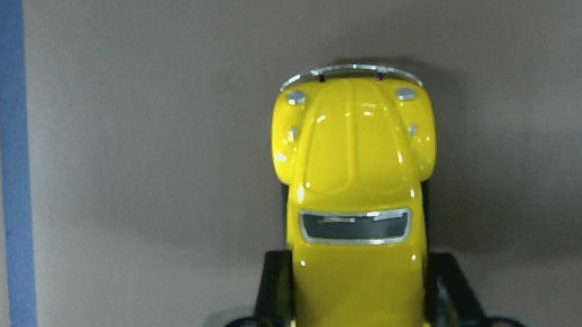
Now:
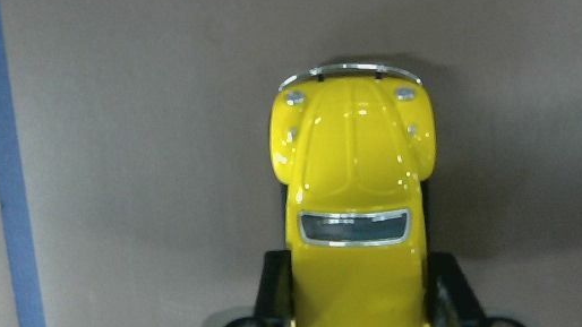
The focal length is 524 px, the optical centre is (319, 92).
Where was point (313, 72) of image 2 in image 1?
moved
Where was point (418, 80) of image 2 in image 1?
moved
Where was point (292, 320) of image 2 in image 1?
on the gripper
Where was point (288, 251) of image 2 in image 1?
on the gripper
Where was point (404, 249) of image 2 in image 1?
moved
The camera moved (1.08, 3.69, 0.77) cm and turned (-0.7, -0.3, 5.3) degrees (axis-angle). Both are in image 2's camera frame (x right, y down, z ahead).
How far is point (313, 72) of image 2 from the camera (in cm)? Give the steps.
Same point in image 1: it moved, so can't triangulate
Depth: about 16.9 cm
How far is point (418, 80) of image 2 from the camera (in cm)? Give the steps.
Same point in image 1: it moved, so can't triangulate
Depth: about 16.6 cm
